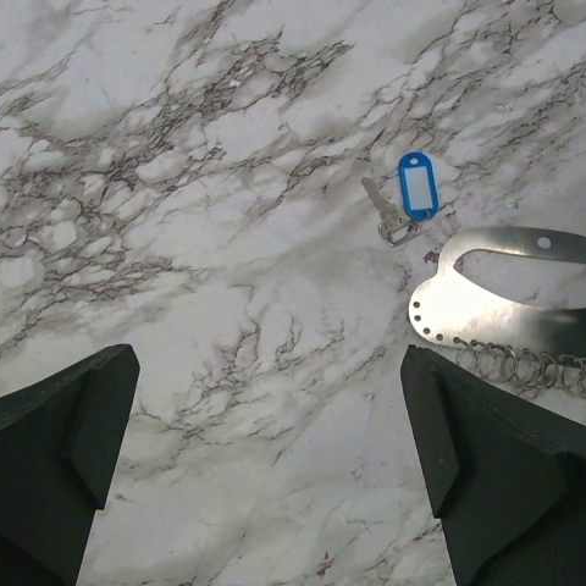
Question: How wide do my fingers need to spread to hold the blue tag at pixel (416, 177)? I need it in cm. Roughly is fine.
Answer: 2 cm.

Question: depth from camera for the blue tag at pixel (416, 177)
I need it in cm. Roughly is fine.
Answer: 32 cm.

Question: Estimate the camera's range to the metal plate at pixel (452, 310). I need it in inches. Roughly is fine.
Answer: 12 in.

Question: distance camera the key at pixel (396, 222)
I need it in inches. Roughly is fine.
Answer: 12 in.

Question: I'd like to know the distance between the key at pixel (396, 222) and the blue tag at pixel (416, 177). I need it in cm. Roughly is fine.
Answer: 3 cm.

